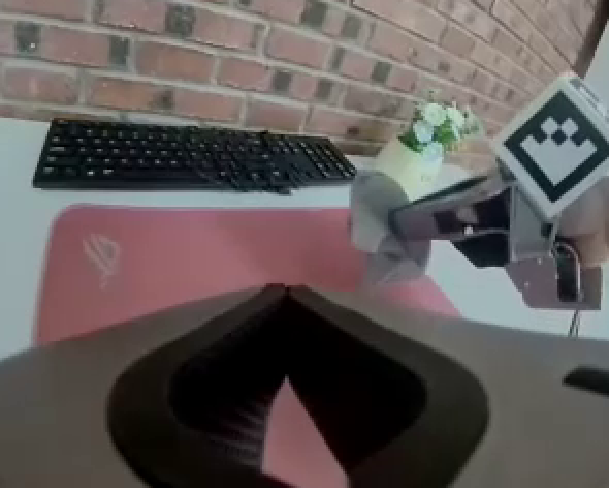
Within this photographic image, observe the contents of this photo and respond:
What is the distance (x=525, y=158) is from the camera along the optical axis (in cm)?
17.0

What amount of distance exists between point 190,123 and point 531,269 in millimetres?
450

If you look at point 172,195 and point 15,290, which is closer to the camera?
point 15,290

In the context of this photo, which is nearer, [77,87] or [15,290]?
[15,290]

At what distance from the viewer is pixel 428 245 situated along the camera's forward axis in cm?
27.9

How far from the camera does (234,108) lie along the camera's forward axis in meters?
0.44

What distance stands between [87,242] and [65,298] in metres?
0.06

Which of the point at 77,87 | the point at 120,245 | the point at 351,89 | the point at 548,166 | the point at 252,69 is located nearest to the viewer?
the point at 548,166

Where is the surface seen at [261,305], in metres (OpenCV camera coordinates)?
(-0.014, 0.020, 0.105)

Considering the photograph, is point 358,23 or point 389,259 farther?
point 358,23

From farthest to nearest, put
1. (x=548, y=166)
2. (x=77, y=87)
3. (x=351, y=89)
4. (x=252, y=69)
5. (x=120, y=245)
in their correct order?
(x=351, y=89) > (x=252, y=69) > (x=77, y=87) > (x=120, y=245) > (x=548, y=166)

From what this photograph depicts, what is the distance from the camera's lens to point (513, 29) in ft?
1.90

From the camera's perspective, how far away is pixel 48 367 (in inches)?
2.38

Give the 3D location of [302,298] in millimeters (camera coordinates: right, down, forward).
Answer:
(-1, 18, 108)

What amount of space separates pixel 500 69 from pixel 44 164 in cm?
97.4

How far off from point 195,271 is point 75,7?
0.34 m

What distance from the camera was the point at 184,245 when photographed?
0.29 m

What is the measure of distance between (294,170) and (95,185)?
0.25 metres

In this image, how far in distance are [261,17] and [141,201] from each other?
0.30 m

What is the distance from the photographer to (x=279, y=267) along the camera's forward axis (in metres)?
0.32

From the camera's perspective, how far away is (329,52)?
433 mm

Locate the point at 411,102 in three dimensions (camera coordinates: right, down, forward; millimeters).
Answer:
(238, -290, 600)

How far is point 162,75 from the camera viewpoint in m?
0.35
